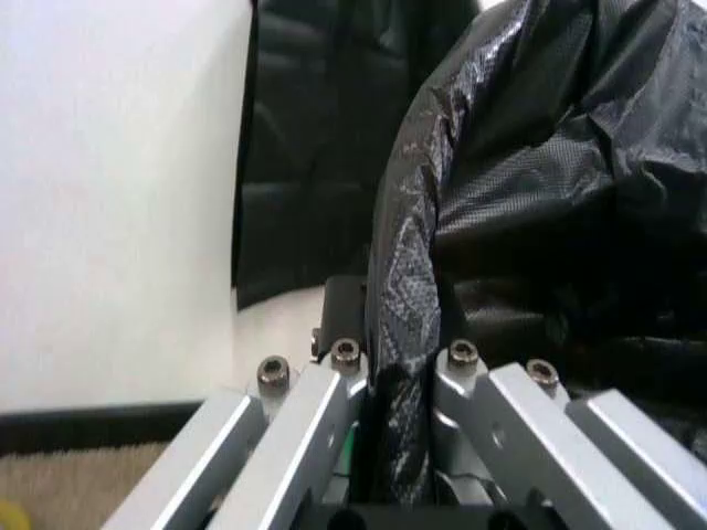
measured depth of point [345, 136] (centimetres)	40
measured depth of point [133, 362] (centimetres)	45
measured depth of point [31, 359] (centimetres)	41
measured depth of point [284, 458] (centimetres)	6
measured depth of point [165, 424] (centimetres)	49
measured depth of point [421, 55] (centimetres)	41
